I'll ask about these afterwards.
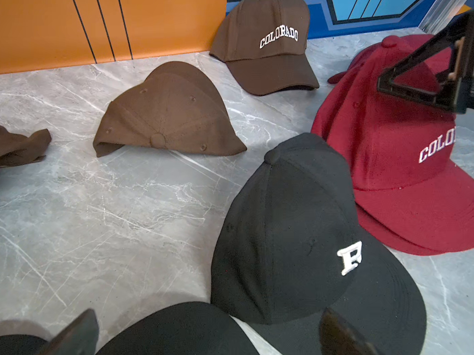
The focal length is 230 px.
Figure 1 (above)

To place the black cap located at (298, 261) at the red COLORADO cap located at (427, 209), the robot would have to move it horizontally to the right in the image.
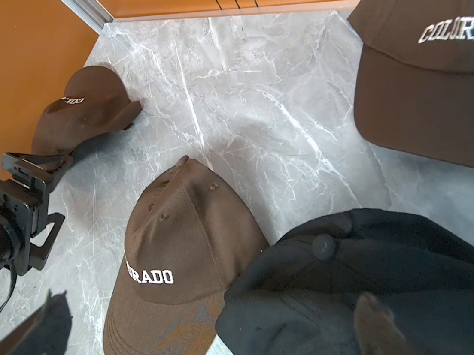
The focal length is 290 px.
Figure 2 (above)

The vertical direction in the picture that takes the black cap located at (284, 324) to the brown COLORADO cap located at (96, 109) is up.
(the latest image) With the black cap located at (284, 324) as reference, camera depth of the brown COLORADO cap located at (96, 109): farther.
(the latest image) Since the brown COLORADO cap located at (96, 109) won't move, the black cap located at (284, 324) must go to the left in the image to meet it.
